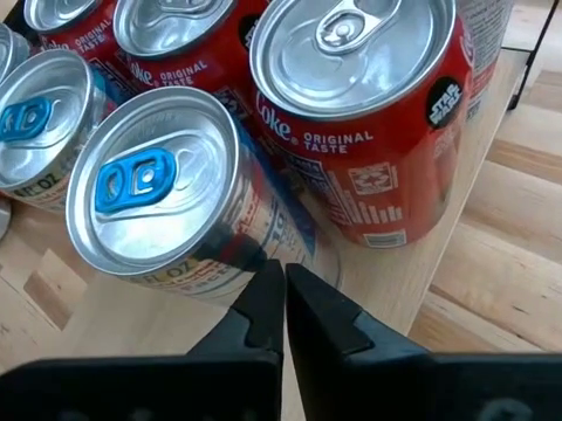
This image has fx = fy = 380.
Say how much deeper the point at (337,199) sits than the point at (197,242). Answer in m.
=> approximately 0.048 meters
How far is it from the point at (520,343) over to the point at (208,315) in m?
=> approximately 0.171 meters
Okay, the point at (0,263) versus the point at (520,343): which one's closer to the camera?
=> the point at (520,343)
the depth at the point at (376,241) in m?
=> approximately 0.183 meters
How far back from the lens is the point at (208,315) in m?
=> approximately 0.224 meters
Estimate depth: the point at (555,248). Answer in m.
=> approximately 0.219 meters
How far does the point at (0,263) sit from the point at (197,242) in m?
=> approximately 0.377 meters
